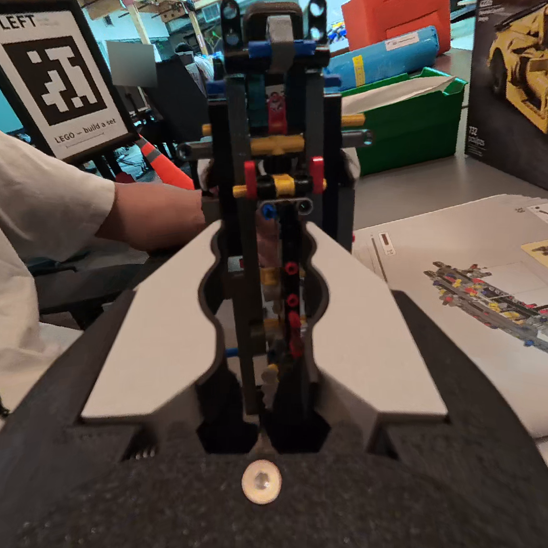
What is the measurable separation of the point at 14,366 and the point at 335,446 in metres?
0.39

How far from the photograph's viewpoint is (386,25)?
112.8cm

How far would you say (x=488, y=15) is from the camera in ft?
1.21

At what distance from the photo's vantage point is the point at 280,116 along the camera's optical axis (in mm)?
138

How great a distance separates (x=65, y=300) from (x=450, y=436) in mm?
581

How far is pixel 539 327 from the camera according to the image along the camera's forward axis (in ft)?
0.74

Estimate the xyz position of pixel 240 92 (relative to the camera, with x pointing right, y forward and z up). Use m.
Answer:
(-0.014, 0.128, 0.075)

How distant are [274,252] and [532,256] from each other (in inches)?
10.49

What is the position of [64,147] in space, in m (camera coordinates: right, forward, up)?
(-0.461, 0.684, 0.280)

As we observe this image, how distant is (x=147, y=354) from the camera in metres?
0.07

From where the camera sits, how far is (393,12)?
110.3cm

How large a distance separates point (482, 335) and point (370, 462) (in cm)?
22.5

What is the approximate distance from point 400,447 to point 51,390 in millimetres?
69

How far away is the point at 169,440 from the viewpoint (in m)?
0.06

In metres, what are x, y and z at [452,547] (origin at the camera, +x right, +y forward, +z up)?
(0.023, 0.046, -0.036)

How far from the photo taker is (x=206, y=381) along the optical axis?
70mm

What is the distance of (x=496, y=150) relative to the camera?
0.42 meters
